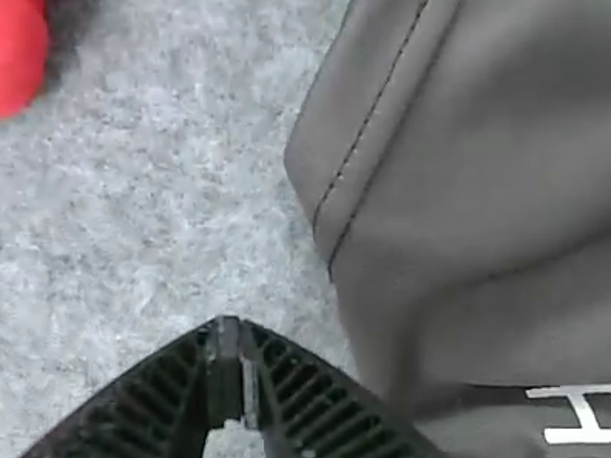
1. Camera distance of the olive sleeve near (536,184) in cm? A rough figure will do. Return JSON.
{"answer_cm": 14}
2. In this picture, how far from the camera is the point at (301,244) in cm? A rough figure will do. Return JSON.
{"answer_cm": 15}
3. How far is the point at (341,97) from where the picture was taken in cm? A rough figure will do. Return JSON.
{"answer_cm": 13}
